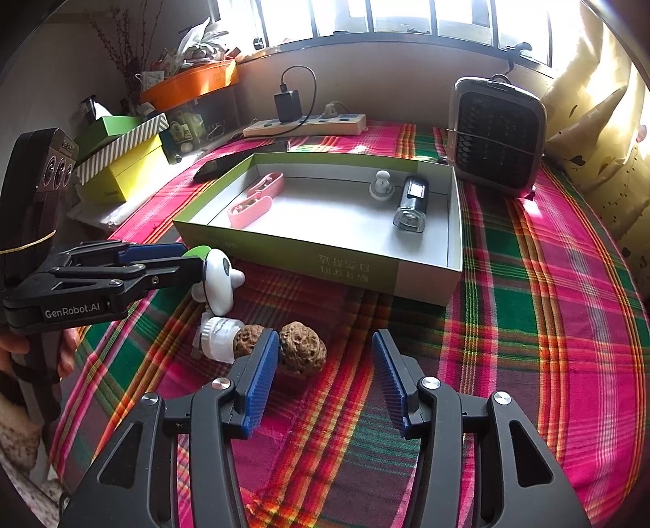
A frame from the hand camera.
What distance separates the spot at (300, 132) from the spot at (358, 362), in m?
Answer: 0.44 meters
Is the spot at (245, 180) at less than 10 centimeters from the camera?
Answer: No
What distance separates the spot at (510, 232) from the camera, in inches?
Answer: 8 inches
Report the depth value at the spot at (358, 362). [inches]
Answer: 5 inches
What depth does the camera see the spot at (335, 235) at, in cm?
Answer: 21 centimeters
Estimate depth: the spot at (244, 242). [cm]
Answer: 18 centimeters
